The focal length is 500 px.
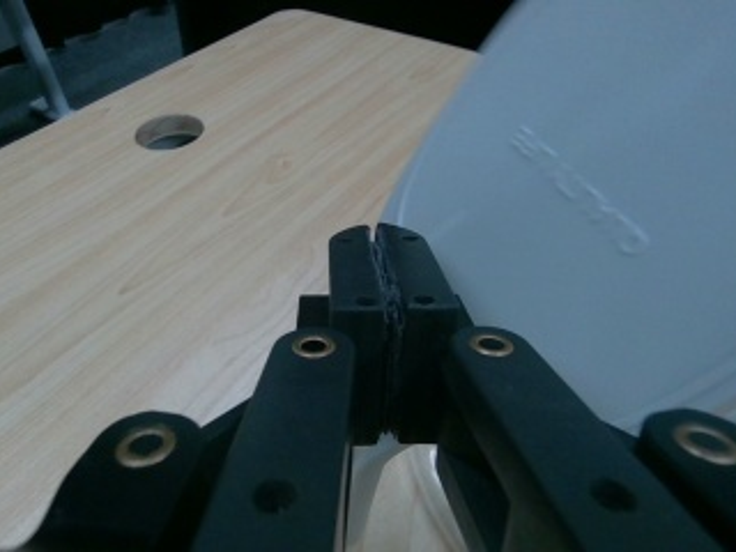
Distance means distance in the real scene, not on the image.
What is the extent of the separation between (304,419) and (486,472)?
0.100 feet

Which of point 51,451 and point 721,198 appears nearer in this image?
point 721,198

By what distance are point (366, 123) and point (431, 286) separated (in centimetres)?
30.3

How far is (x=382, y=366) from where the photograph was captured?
3.41 inches

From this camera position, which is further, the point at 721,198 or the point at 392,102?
the point at 392,102

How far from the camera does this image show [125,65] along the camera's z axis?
1.72 metres

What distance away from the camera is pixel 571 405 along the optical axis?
64mm

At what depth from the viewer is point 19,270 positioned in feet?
0.84

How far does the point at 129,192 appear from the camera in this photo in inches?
11.98

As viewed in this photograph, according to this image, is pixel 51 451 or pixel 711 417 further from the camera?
pixel 51 451

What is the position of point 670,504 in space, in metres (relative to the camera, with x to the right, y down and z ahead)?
(0.029, 0.022, 0.050)

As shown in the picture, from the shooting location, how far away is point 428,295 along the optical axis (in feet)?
0.29

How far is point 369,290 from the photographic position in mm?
89

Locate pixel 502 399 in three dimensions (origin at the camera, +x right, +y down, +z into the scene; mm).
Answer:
(17, 16, 65)

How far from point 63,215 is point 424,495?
0.839 ft

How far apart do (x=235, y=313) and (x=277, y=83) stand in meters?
0.24

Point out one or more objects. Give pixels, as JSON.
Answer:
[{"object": "raised lid", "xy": [635, 208]}]

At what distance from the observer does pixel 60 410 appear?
0.20 metres
